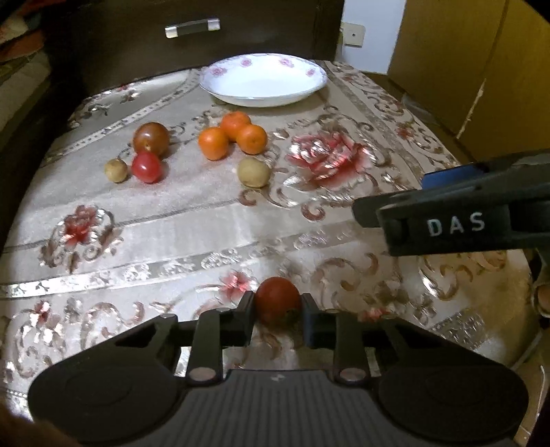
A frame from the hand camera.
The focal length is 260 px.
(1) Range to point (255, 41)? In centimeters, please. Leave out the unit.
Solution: 35.8
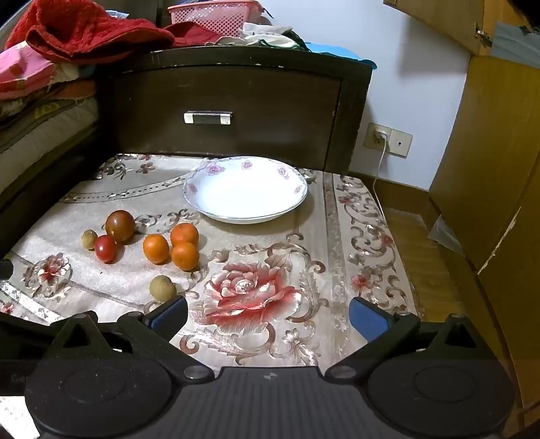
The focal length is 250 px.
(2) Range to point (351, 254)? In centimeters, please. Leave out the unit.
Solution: 30.3
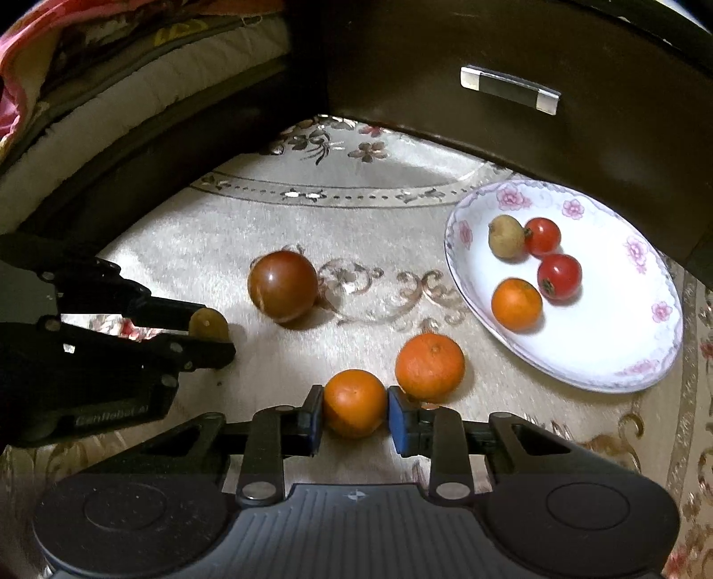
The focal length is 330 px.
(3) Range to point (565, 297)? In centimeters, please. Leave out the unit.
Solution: 17.8
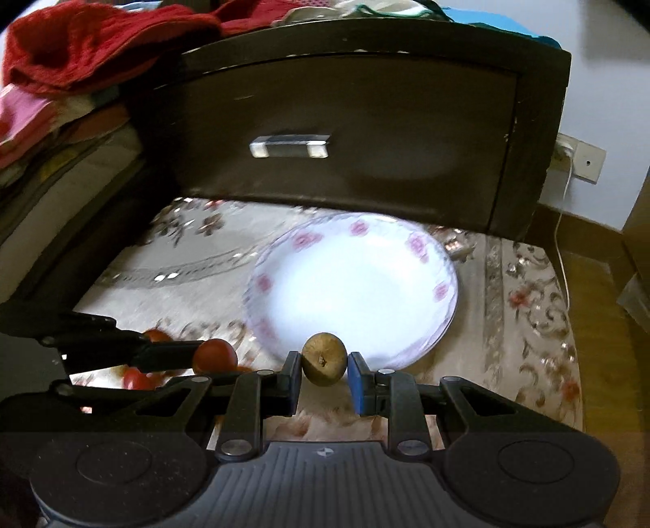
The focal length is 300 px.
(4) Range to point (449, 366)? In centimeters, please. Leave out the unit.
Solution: 21.9
